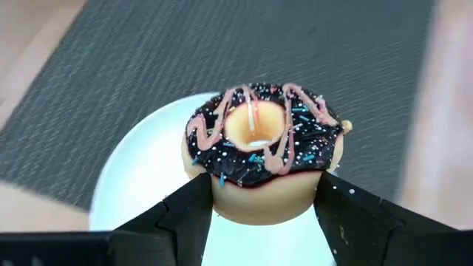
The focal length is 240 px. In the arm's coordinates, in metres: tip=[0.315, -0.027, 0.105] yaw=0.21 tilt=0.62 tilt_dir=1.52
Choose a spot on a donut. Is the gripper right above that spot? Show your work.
Donut: pixel (260, 151)
Going straight down, the gripper lands at: (260, 177)
Offset right in the image: about -0.003 m
Offset up in the image: about 0.009 m
Image right, in the arm's axes = (cos(yaw), sin(yaw)) = (cos(0.21), sin(0.21)) = (0.978, 0.208)
Image up, in the arm's axes = (-sin(yaw), cos(yaw)) = (-0.208, 0.978)
Move = offset right * image right + offset up * image up = -0.003 * (0.978, 0.208) + 0.009 * (-0.208, 0.978) = (-0.005, 0.008) m
Target = tip + move = (0.315, -0.027) + (-0.005, 0.008) = (0.310, -0.019) m
Length of the move = sqrt((-0.005)^2 + 0.008^2) = 0.009 m
Lined up (within 0.02 m)? 0.009 < 0.02, so yes
